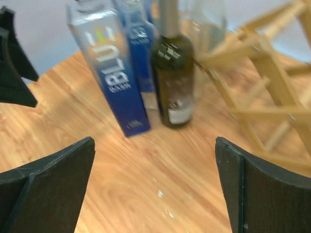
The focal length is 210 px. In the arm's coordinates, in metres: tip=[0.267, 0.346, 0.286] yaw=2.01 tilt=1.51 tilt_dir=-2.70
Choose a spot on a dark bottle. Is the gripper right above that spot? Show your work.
Dark bottle: at (172, 72)
Where the gripper would land: (172, 217)
Error right in the picture ≈ 0.013 m
Error up in the picture ≈ 0.166 m
Picture right, in the arm's axes = (cos(yaw), sin(yaw)) = (cos(2.01), sin(2.01)) = (-0.425, 0.905)
Picture up, in the arm's axes = (-sin(yaw), cos(yaw)) = (-0.905, -0.425)
Move = error right * picture right + error up * picture up = 0.013 * (-0.425, 0.905) + 0.166 * (-0.905, -0.425) = (-0.156, -0.059) m
Goal = tip + move = (0.267, 0.346) + (-0.156, -0.059) = (0.111, 0.287) m
Distance to move = sqrt((-0.156)^2 + (-0.059)^2) = 0.167 m
Lined up (within 0.02 m)? 0.167 >= 0.02, so no
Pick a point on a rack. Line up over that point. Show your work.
Rack: at (289, 97)
Where the gripper would land: (172, 217)
Error right in the picture ≈ 0.163 m
Error up in the picture ≈ 0.107 m
Picture right, in the arm's axes = (cos(yaw), sin(yaw)) = (cos(2.01), sin(2.01)) = (-0.425, 0.905)
Picture up, in the arm's axes = (-sin(yaw), cos(yaw)) = (-0.905, -0.425)
Move = error right * picture right + error up * picture up = 0.163 * (-0.425, 0.905) + 0.107 * (-0.905, -0.425) = (-0.166, 0.102) m
Goal = tip + move = (0.267, 0.346) + (-0.166, 0.102) = (0.101, 0.448) m
Distance to move = sqrt((-0.166)^2 + 0.102^2) = 0.195 m
Already lined up (within 0.02 m)? 0.195 >= 0.02, so no
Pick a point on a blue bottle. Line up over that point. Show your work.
Blue bottle: at (114, 72)
Where the gripper would land: (172, 217)
Error right in the picture ≈ -0.071 m
Error up in the picture ≈ 0.156 m
Picture right, in the arm's axes = (cos(yaw), sin(yaw)) = (cos(2.01), sin(2.01)) = (-0.425, 0.905)
Picture up, in the arm's axes = (-sin(yaw), cos(yaw)) = (-0.905, -0.425)
Move = error right * picture right + error up * picture up = -0.071 * (-0.425, 0.905) + 0.156 * (-0.905, -0.425) = (-0.111, -0.131) m
Goal = tip + move = (0.267, 0.346) + (-0.111, -0.131) = (0.156, 0.215) m
Distance to move = sqrt((-0.111)^2 + (-0.131)^2) = 0.172 m
Already lined up (within 0.02 m)? 0.172 >= 0.02, so no
